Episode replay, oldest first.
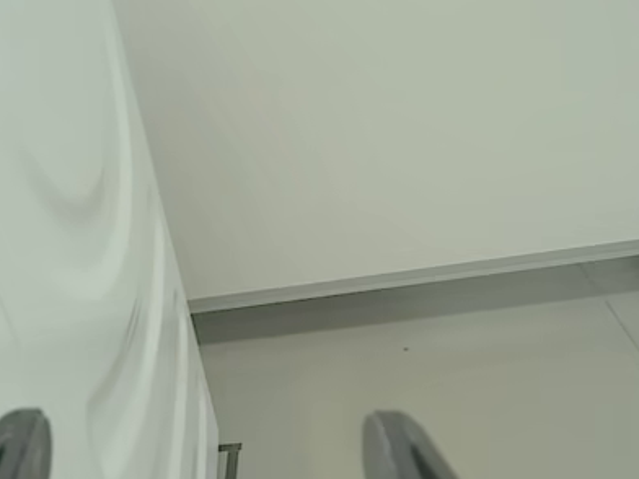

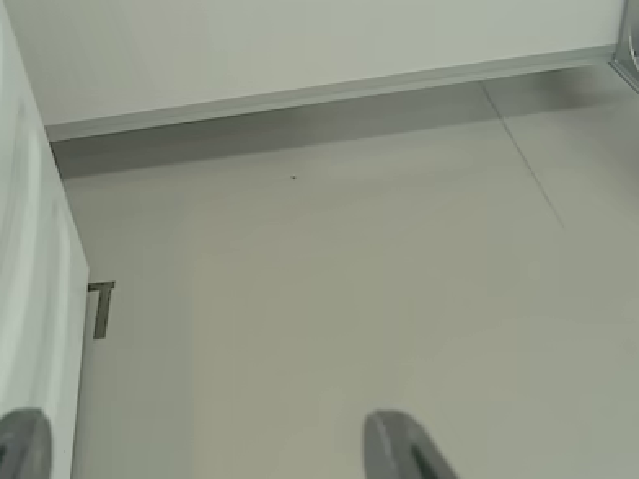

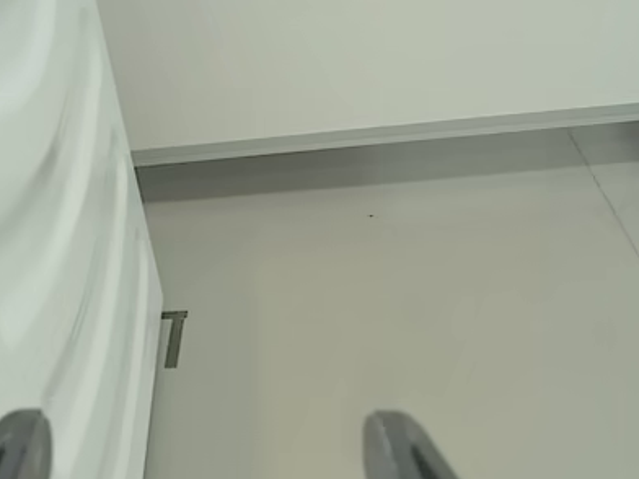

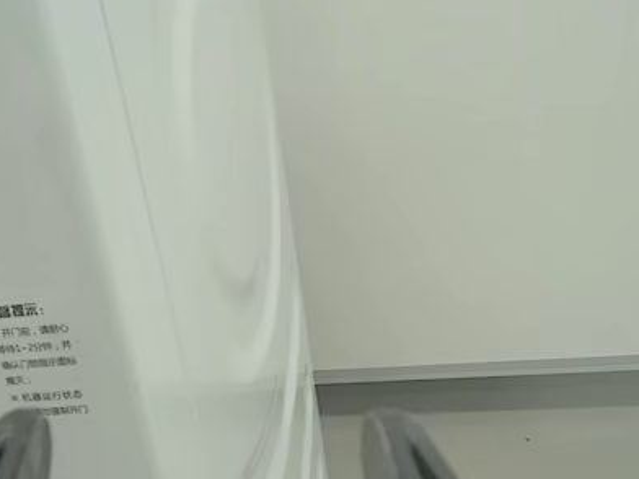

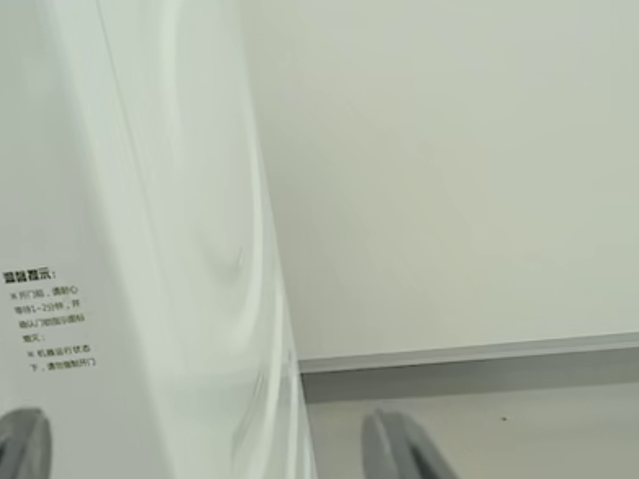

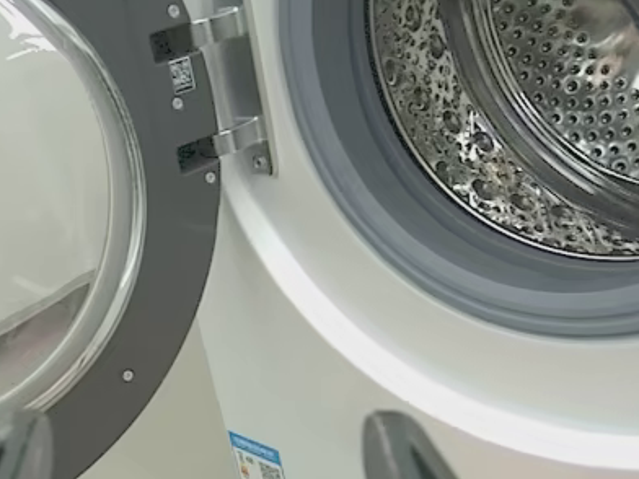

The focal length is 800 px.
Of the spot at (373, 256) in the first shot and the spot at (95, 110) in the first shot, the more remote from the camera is the spot at (373, 256) in the first shot.
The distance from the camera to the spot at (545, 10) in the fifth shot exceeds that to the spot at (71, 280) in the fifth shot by 582 mm.
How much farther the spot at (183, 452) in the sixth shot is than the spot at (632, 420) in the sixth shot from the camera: 489 mm.
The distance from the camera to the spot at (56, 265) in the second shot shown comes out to 663 mm.
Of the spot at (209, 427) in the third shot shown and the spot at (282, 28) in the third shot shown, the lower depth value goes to the spot at (209, 427) in the third shot shown.
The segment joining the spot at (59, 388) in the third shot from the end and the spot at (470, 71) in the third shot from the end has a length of 661 mm.
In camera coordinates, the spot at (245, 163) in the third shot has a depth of 1053 mm.
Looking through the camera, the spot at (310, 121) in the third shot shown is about 882 mm away.
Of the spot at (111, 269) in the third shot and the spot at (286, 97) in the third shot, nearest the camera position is the spot at (111, 269) in the third shot.
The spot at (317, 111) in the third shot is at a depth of 877 mm.
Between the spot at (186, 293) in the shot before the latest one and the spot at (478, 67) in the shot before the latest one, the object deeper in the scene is the spot at (478, 67) in the shot before the latest one.
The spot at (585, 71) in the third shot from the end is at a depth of 854 mm.
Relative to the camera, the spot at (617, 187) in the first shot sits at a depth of 957 mm.
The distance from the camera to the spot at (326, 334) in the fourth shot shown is 954 mm.
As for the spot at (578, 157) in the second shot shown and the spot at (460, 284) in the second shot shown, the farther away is the spot at (578, 157) in the second shot shown.
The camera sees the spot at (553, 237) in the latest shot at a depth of 565 mm.
